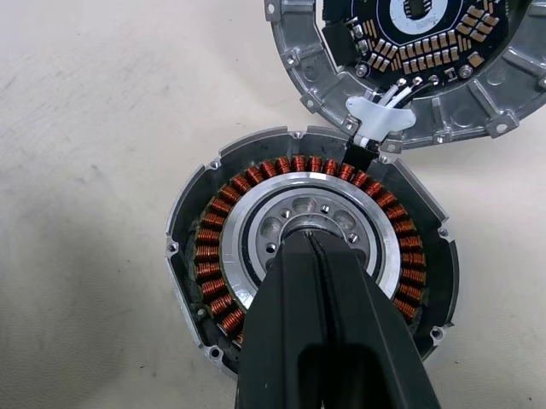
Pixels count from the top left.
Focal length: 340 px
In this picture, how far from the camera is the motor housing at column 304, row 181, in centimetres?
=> 12.5 cm
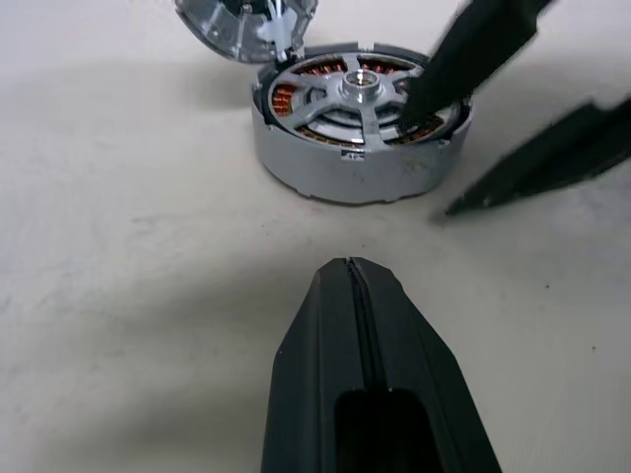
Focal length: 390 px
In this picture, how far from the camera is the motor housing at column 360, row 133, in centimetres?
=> 15.3 cm
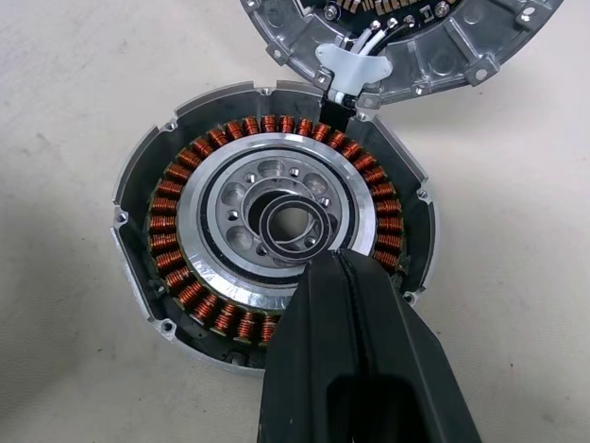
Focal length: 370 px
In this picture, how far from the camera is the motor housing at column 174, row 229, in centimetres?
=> 11.1 cm
